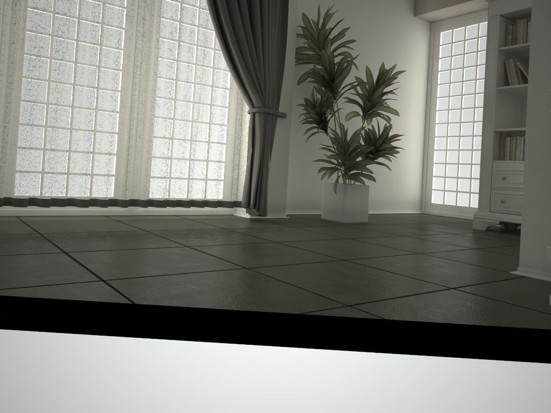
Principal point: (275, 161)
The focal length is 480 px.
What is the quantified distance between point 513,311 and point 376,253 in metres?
1.09

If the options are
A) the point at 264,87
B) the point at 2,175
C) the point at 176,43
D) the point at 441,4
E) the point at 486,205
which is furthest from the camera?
the point at 441,4

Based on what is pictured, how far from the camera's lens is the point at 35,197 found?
321cm

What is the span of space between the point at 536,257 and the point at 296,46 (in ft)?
10.8

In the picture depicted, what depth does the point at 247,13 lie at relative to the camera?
3858 millimetres

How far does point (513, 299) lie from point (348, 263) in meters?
0.76

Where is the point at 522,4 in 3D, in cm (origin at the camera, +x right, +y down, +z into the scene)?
(222, -141, 427)

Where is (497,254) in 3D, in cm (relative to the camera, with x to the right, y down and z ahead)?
(138, 57, 295)

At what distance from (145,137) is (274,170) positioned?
4.20 feet

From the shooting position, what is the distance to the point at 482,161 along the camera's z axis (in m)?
4.48

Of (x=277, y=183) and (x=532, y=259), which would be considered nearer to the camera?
(x=532, y=259)

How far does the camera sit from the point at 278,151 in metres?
4.44

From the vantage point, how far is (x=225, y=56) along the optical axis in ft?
12.6

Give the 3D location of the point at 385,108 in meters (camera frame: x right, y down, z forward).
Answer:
(1.08, -0.52, 4.67)

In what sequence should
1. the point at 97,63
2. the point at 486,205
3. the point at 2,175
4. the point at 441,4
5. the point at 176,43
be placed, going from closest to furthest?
the point at 2,175
the point at 97,63
the point at 176,43
the point at 486,205
the point at 441,4

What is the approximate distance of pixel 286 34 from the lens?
4190 millimetres

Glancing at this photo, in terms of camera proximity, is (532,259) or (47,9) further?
(47,9)

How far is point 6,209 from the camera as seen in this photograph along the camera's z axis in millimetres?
3338

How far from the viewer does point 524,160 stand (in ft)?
7.66

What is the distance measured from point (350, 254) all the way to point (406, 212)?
363cm

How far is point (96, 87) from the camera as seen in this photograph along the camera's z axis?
11.0ft

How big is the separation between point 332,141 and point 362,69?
169 cm

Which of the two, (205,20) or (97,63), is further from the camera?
(205,20)
